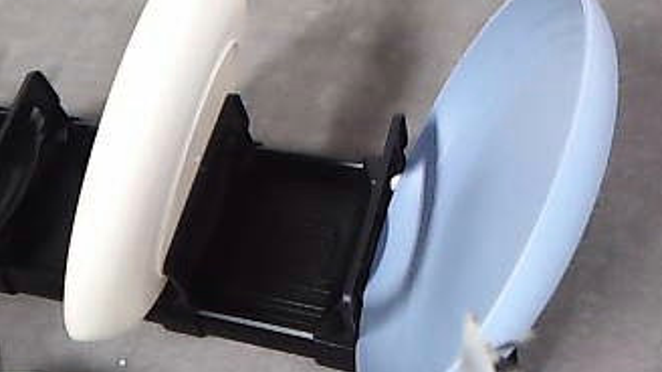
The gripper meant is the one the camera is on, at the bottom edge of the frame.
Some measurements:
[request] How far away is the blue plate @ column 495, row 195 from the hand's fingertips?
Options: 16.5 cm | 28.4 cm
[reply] 28.4 cm
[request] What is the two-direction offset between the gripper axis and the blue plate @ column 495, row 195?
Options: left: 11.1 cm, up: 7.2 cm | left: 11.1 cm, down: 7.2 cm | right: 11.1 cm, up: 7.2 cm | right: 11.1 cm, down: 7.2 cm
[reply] right: 11.1 cm, down: 7.2 cm
